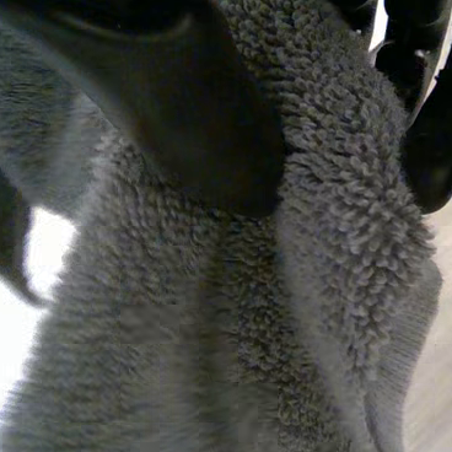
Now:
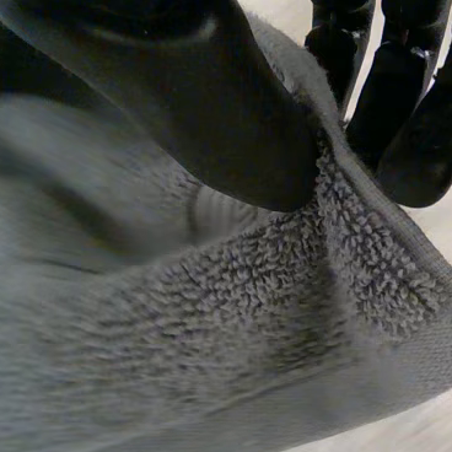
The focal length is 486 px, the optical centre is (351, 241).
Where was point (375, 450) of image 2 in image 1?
out of view
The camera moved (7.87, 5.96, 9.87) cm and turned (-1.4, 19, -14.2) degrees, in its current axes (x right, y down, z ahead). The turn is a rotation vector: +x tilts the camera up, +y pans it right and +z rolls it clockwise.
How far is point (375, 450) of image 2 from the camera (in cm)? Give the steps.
Same point in image 1: out of view, so can't triangulate
Estimated depth ≈ 49.6 cm
